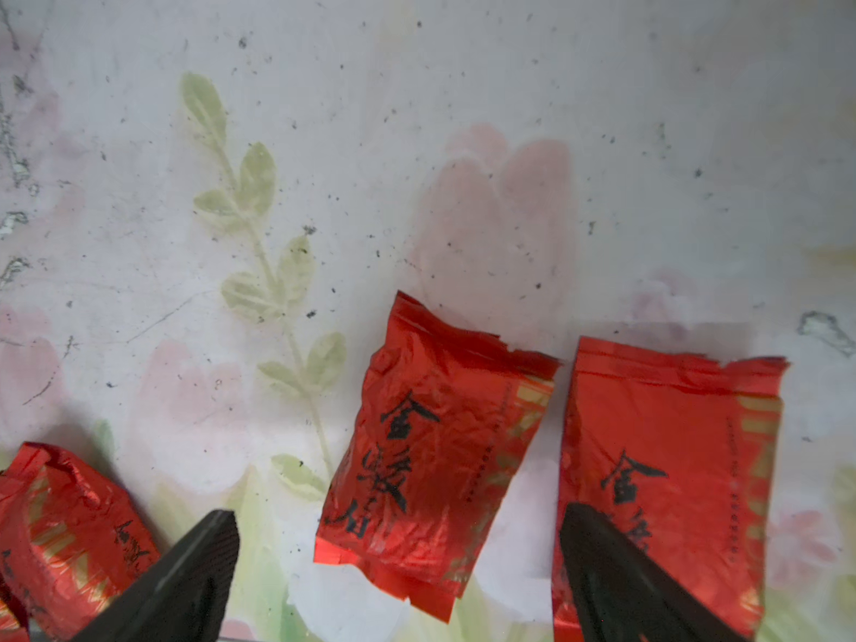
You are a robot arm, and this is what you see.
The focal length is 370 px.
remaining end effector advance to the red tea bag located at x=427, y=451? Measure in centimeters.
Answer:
1.9
